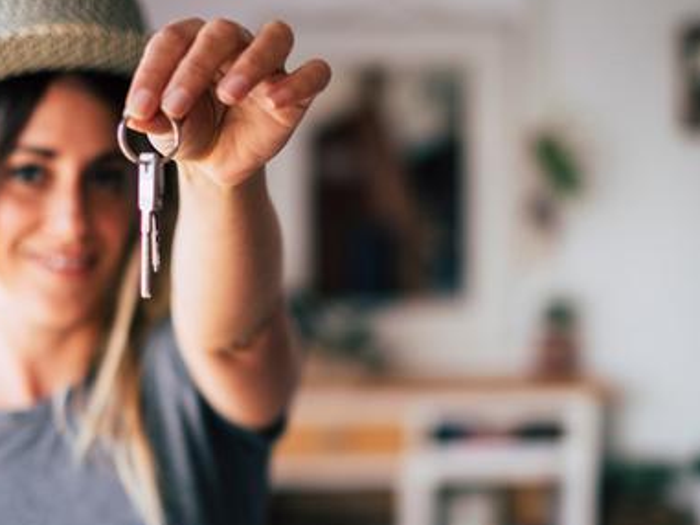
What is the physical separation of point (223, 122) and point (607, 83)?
286cm

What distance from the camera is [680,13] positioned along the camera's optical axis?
3208 millimetres

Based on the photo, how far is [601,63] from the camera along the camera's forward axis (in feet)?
10.4

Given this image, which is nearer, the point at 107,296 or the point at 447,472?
the point at 107,296

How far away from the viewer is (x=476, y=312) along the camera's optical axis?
313 cm

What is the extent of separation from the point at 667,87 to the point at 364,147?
1.09 meters

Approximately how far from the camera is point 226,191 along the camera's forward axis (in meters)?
0.58

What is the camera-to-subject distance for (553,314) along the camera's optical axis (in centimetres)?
303

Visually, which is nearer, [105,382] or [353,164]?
[105,382]

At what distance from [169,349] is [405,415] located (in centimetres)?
197

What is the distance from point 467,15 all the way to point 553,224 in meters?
0.77

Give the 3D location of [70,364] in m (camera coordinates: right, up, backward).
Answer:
(-0.27, -0.10, -0.86)

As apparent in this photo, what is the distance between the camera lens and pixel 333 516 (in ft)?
9.71

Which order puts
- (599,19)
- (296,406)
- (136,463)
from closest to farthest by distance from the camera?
1. (136,463)
2. (296,406)
3. (599,19)

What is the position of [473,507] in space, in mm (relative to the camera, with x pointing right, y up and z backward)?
(388, -775, -2815)

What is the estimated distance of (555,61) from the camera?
3.13m

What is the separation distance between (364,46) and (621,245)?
3.72ft

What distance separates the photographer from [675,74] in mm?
3208

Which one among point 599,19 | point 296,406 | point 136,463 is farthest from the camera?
point 599,19

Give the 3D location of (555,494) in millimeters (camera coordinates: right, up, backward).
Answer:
(666, -755, -2907)

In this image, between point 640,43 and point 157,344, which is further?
point 640,43

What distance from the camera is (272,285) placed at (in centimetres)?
67

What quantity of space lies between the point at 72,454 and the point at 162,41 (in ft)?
1.48
